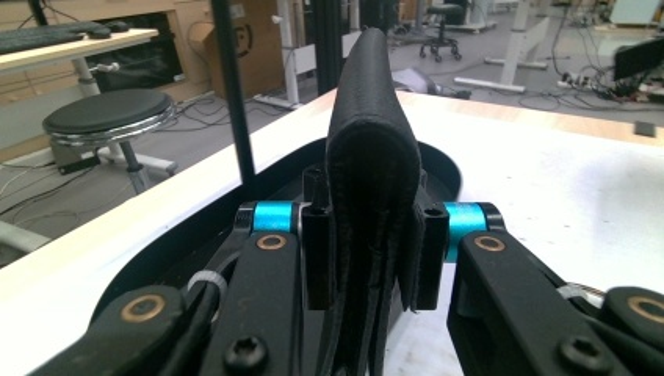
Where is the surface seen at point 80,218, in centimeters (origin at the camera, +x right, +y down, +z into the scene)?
(-101.7, 12.4, 136.3)

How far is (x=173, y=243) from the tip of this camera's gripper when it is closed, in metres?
0.17

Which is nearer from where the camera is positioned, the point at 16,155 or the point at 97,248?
the point at 97,248

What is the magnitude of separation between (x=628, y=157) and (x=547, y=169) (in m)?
0.09

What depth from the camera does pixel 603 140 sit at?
378 mm

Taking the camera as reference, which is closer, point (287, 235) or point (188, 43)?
point (287, 235)

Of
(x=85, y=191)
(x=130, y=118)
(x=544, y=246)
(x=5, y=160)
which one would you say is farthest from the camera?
(x=5, y=160)

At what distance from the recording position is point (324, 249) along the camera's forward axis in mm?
83

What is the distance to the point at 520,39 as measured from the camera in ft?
7.30

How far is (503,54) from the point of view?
320.9 centimetres

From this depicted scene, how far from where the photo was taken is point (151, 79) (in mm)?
2407

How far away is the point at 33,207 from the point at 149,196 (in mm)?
1541

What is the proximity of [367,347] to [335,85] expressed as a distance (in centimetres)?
132.0

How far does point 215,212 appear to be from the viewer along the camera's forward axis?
0.851ft

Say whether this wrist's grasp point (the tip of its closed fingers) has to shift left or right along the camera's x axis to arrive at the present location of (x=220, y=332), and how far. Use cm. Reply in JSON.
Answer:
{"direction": "left", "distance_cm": 2.6}

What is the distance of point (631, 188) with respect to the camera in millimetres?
300

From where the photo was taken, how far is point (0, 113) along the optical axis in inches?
48.65

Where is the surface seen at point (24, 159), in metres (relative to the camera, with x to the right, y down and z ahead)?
(-1.674, -0.157, 1.834)

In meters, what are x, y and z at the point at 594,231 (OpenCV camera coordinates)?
(0.200, 0.033, 0.257)

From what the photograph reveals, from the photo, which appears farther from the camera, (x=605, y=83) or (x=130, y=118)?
(x=605, y=83)

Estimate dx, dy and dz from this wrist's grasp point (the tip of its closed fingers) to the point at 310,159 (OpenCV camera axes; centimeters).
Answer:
(-3.1, -3.6, 22.6)

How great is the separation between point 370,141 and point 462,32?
4859 mm

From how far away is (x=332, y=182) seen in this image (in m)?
0.08

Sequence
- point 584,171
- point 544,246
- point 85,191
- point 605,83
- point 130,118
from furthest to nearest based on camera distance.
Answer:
point 605,83
point 85,191
point 130,118
point 584,171
point 544,246

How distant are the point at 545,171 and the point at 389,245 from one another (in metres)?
0.31

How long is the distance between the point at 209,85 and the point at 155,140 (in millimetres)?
847

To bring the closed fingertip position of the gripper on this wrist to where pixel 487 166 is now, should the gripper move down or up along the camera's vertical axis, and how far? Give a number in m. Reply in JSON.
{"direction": "up", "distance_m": 0.029}
